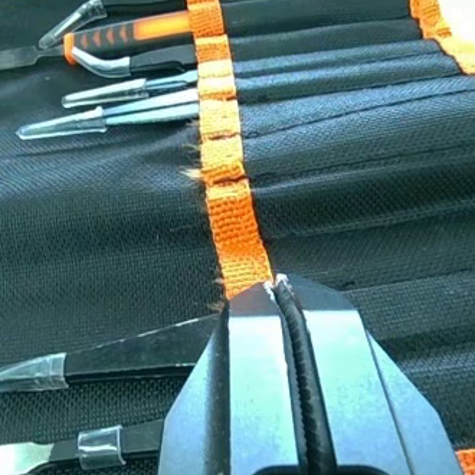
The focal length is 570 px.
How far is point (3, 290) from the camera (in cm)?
12.6
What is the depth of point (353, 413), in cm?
6.6
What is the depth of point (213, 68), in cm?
16.9
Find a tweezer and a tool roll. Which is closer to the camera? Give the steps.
Tweezer: at (174, 107), depth ≈ 15.8 cm
Tool roll: at (360, 154), depth ≈ 12.8 cm
Depths: 12.8 < 15.8
Answer: tool roll
